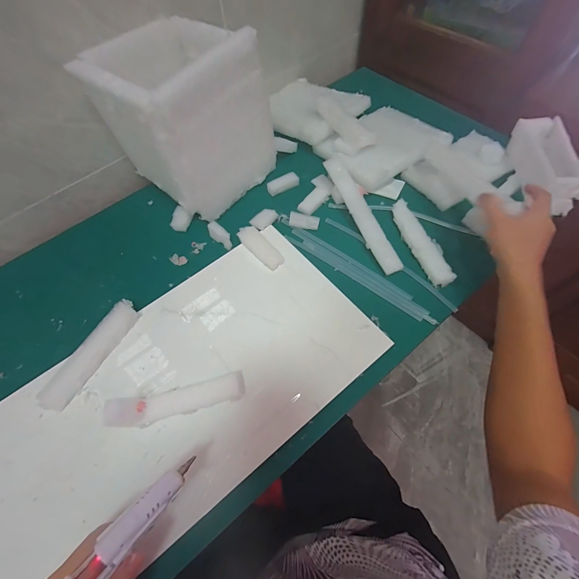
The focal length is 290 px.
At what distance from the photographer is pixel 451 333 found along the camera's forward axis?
1.218 metres

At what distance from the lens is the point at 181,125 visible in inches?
15.91

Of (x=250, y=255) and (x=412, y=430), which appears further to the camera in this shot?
(x=412, y=430)

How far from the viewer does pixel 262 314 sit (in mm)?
456

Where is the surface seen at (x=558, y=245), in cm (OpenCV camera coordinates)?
(66.5, -10.8, 71.4)

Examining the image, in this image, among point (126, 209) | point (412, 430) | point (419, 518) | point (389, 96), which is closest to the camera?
point (419, 518)

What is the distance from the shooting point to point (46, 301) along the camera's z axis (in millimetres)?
502

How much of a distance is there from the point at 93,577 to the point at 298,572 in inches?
9.28

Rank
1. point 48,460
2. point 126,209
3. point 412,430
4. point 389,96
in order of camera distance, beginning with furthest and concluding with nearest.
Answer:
point 412,430
point 389,96
point 126,209
point 48,460

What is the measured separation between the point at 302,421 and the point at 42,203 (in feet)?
2.074

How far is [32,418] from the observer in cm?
39.6

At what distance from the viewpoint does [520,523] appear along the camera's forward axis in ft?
0.791

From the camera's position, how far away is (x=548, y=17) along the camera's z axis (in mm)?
548

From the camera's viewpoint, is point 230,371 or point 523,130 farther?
point 523,130

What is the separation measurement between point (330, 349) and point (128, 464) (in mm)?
303

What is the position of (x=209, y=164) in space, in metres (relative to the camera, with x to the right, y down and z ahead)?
(-0.134, -0.208, 0.480)

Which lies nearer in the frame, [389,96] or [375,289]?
[375,289]

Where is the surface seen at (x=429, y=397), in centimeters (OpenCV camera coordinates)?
(53.1, 41.2, 108.8)

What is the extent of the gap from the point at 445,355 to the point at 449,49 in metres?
1.001

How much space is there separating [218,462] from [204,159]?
0.445 metres

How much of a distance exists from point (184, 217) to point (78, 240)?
21.7 cm

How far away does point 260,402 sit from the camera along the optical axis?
39.0 cm

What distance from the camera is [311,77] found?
776 mm
